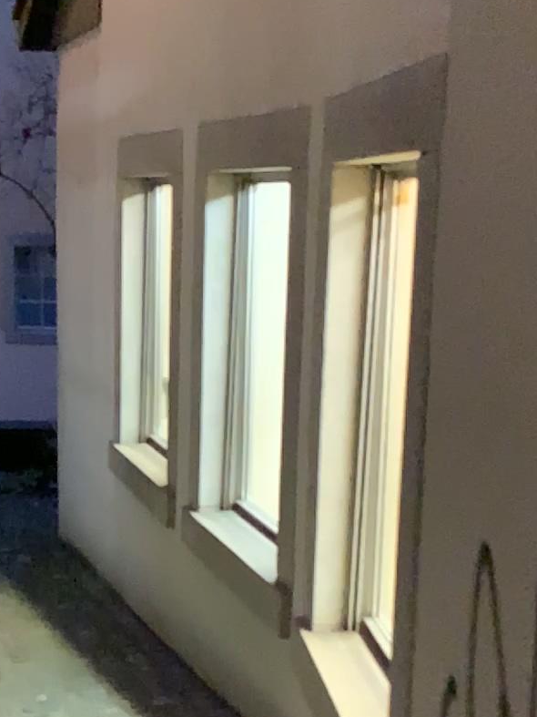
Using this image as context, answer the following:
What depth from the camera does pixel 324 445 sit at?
3844 millimetres

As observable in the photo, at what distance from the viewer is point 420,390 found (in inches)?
102

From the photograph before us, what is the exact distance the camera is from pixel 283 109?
3.92m

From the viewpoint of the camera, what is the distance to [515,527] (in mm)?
1946

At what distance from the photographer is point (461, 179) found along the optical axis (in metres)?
2.31

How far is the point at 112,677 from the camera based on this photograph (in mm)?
4835

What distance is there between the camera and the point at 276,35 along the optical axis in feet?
13.1

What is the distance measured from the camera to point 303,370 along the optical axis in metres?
3.96

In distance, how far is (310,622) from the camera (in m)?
3.80
